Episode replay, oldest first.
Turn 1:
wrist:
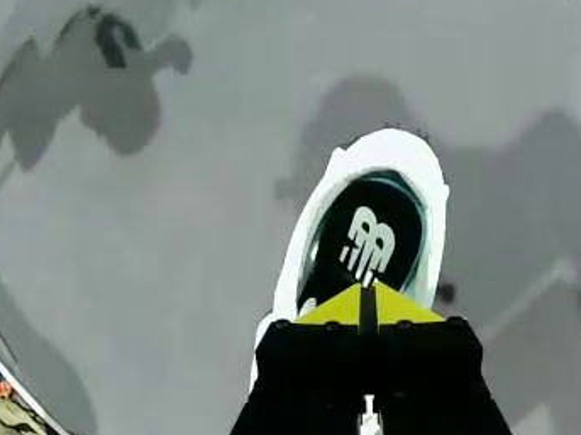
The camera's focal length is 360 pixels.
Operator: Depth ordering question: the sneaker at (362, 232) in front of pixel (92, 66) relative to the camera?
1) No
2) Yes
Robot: 2
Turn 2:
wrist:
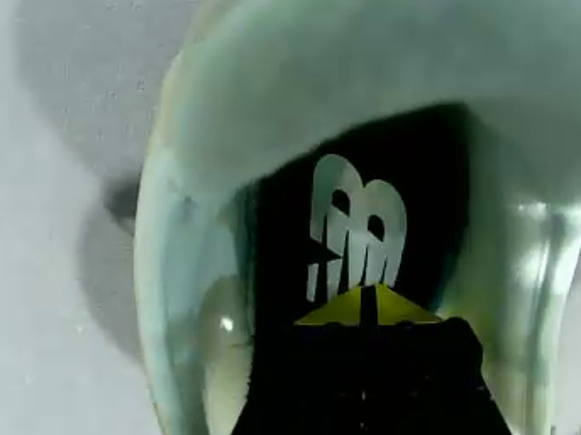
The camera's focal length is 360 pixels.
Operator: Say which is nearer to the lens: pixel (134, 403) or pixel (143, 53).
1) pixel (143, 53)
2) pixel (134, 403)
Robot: 1
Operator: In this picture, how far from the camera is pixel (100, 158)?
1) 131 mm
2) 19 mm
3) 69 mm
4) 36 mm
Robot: 1
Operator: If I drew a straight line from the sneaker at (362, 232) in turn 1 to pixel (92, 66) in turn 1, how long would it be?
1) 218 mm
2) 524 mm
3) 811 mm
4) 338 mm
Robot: 4
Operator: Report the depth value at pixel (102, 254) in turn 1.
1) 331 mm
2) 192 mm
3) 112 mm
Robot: 1
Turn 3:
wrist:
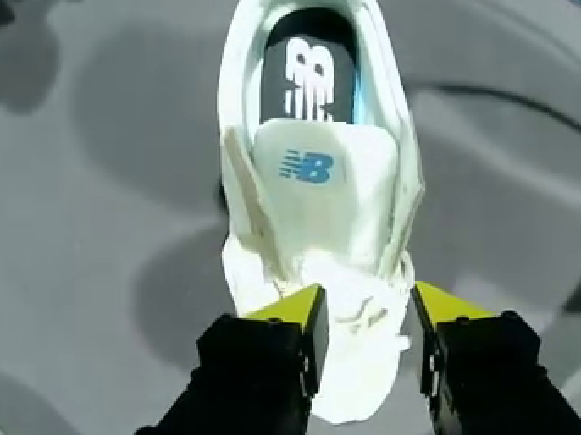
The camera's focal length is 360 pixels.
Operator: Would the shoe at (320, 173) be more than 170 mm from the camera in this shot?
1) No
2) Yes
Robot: 1
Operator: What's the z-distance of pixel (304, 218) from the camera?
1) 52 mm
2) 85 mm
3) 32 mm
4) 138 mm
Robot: 4
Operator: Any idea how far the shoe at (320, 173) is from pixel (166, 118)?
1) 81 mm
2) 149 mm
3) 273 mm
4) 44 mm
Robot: 2
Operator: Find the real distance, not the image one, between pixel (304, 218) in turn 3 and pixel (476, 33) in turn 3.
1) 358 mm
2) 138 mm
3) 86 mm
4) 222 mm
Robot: 4
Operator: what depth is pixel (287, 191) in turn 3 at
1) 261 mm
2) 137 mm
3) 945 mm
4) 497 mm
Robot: 2
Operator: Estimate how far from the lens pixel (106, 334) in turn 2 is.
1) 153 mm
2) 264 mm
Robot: 1
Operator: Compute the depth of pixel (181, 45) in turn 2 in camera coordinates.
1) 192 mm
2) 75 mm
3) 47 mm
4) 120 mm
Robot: 4
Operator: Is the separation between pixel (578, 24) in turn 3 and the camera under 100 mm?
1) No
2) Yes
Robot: 1
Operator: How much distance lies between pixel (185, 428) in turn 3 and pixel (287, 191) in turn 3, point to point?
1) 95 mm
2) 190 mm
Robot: 1
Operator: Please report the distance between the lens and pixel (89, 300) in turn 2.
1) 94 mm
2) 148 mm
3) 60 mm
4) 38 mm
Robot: 2
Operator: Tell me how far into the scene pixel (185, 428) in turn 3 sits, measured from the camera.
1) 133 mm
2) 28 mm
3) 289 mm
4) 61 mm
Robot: 4
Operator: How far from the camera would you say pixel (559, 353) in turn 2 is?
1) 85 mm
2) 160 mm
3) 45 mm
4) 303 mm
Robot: 2
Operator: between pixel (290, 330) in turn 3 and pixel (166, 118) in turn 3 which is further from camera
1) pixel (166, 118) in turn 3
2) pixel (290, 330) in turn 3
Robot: 1
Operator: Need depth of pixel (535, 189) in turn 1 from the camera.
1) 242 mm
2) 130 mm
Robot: 1
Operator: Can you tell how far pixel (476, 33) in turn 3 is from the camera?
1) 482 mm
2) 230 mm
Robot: 2
